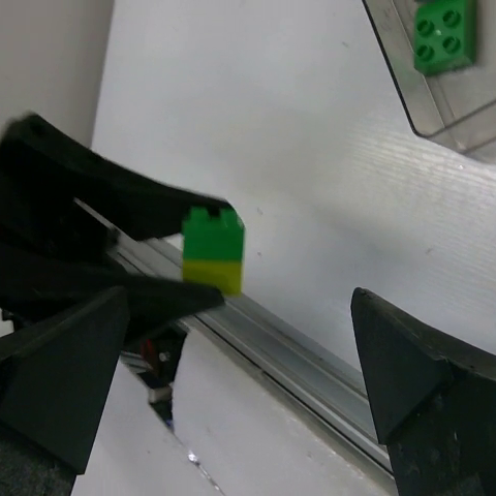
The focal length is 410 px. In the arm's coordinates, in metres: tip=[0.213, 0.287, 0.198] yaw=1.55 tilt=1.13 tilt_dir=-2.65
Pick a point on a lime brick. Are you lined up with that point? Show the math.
Lime brick: pixel (222, 274)
Where the gripper would land if lowered straight down: (437, 280)
Gap right in the image ≈ -0.050 m
Gap up in the image ≈ 0.006 m
Image right, in the arm's axes = (cos(yaw), sin(yaw)) = (cos(1.55), sin(1.55)) = (0.021, 1.000)
Image up, in the arm's axes = (-sin(yaw), cos(yaw)) = (-1.000, 0.021)
Move = gap right × image right + gap up × image up = -0.050 × (0.021, 1.000) + 0.006 × (-1.000, 0.021) = (-0.007, -0.050) m
New position = tip + move = (0.213, 0.287) + (-0.007, -0.050) = (0.206, 0.237) m
Length of the move = √((-0.007)² + (-0.050)²) = 0.050 m
Lined up (within 0.02 m)? 0.050 ≥ 0.02, so no
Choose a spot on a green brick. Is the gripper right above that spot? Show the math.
Green brick: pixel (445, 23)
Where the gripper would land if lowered straight down: (437, 280)
Gap right in the image ≈ 0.019 m
Gap up in the image ≈ 0.159 m
Image right, in the arm's axes = (cos(yaw), sin(yaw)) = (cos(1.55), sin(1.55)) = (0.021, 1.000)
Image up, in the arm's axes = (-sin(yaw), cos(yaw)) = (-1.000, 0.021)
Move = gap right × image right + gap up × image up = 0.019 × (0.021, 1.000) + 0.159 × (-1.000, 0.021) = (-0.159, 0.022) m
New position = tip + move = (0.213, 0.287) + (-0.159, 0.022) = (0.054, 0.309) m
Length of the move = √((-0.159)² + 0.022²) = 0.161 m
Lined up (within 0.02 m)? 0.161 ≥ 0.02, so no
